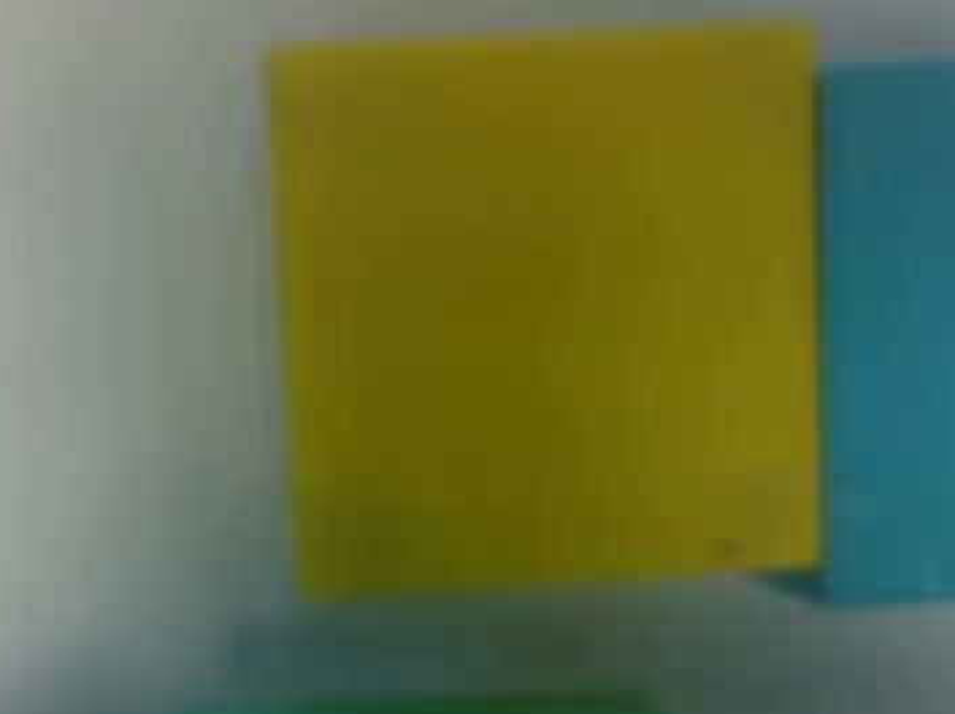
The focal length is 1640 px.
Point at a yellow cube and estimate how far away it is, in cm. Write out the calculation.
Position in the image: (547, 236)
Endpoints: (539, 36), (565, 582)
Apparent span = sqrt((565 - 539)^2 + (582 - 36)^2) = 547 px
True span: about 3.9 cm
Depth = focal length * true span / apparent span = 1640 * 3.9 / 547 = 11.7 cm
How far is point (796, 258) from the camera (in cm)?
12.0
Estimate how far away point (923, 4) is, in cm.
16.5
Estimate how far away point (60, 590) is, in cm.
16.2
